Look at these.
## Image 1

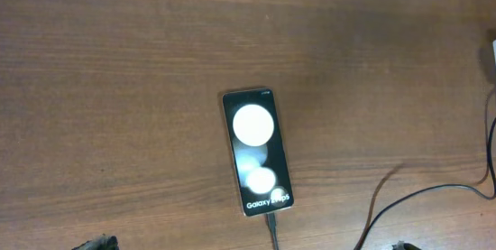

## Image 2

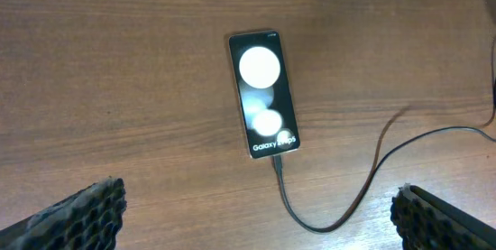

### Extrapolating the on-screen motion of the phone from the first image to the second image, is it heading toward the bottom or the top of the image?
The top.

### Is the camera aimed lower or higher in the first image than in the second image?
Higher.

